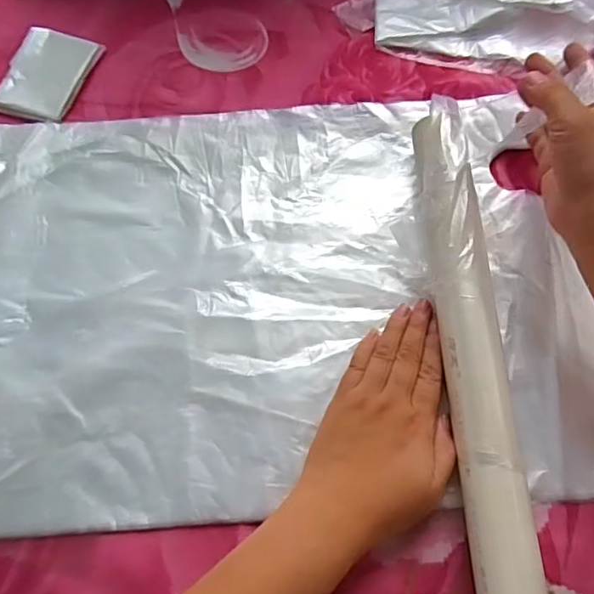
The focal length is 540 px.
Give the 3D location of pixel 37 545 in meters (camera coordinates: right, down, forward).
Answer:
(-0.159, 0.155, 0.367)

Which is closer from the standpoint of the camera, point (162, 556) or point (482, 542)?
point (482, 542)

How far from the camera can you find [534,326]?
0.360 metres

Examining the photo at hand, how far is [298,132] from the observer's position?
1.404 ft

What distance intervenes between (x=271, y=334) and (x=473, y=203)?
0.552ft

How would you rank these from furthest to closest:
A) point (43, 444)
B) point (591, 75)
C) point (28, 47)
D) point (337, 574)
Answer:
point (28, 47) → point (43, 444) → point (591, 75) → point (337, 574)

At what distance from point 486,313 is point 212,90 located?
29.3cm

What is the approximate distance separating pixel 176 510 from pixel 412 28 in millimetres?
415

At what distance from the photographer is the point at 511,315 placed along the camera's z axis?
0.365 metres

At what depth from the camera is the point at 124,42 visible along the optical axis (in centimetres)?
48.3

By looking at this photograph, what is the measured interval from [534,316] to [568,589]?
0.172m

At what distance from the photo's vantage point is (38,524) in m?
0.368

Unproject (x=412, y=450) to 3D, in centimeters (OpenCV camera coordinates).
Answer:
(7.1, 9.3, 32.2)

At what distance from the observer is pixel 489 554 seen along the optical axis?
0.297m

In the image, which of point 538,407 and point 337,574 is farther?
point 538,407

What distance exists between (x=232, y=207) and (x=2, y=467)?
0.231 m

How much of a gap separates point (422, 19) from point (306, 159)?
167mm

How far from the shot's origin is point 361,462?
12.44 inches

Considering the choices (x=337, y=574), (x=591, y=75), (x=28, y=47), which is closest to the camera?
(x=337, y=574)

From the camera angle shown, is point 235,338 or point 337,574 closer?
point 337,574

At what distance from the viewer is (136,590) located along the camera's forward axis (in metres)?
0.352

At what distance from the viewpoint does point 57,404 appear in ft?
1.256

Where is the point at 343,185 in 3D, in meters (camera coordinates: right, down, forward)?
(0.038, -0.086, 0.413)
